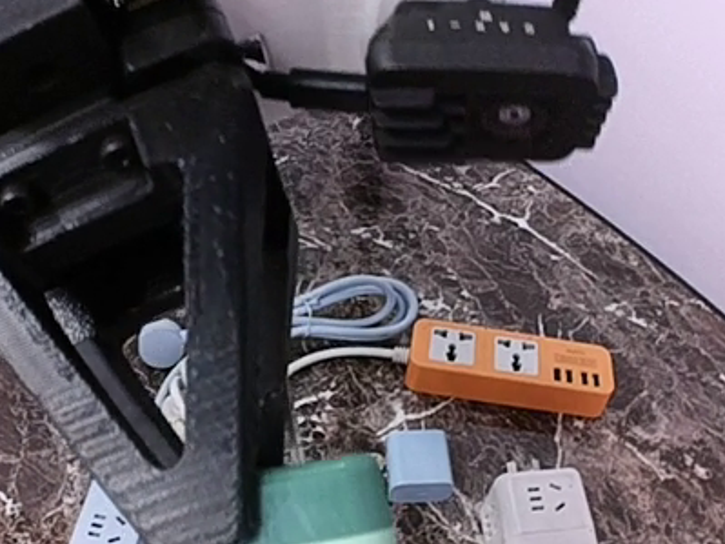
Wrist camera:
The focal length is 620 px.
- point x=558, y=337 distance to camera: 20.3 in.
- point x=507, y=457 camera distance: 16.8 in.
- further back: point x=62, y=233 or point x=527, y=324: Point x=527, y=324.
